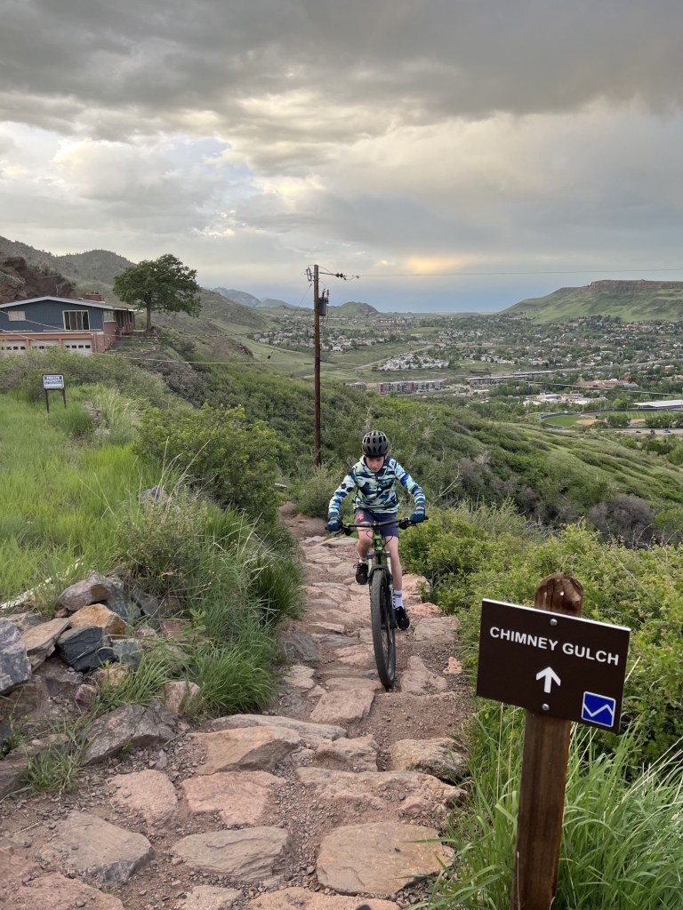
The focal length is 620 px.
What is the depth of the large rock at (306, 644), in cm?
559.8
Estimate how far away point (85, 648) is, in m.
3.770
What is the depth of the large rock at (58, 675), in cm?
363.1
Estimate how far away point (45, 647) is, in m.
3.717
